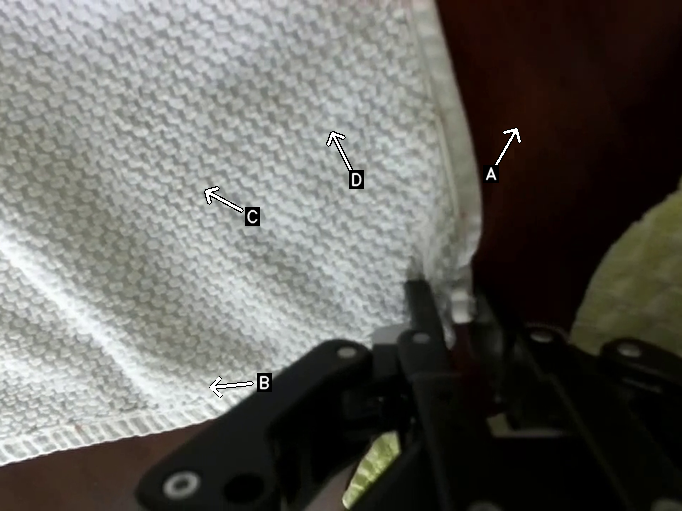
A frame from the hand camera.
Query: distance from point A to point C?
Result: 95 millimeters.
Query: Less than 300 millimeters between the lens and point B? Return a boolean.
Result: True
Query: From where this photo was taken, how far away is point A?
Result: 150 millimeters.
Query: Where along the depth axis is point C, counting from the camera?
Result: 164 millimeters.
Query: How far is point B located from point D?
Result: 106 millimeters.
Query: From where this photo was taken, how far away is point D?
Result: 152 millimeters.
